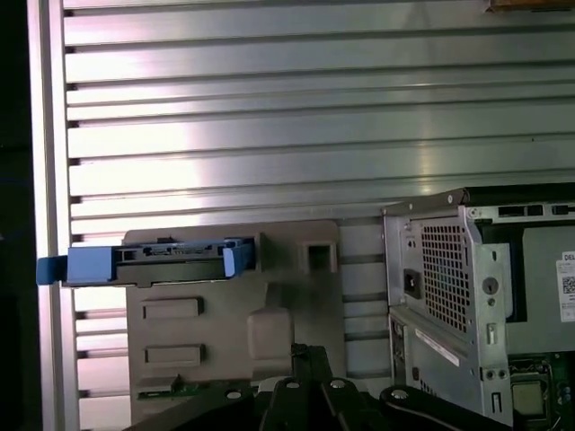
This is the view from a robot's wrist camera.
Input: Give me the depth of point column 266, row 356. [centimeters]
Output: 22.0 cm
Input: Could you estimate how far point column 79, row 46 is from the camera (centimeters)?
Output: 37.2 cm
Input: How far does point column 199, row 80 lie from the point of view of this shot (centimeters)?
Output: 37.2 cm
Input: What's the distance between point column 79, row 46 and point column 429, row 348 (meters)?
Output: 0.443 m
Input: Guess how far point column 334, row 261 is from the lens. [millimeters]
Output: 324 mm
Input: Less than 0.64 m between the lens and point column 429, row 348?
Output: yep
